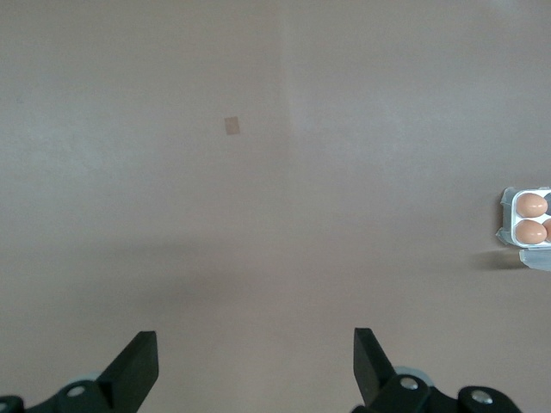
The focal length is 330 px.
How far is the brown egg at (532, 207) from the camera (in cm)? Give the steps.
Actual size ≈ 3.9 cm
Edges: (532, 194), (532, 217)
Size in the image = 217 − 194 = 23 px
Depth = focal length × actual size / size in the image = 330 × 3.9 / 23 = 56.0 cm
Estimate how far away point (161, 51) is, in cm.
56.5
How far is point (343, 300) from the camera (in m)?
0.611
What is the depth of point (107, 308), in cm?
61.2
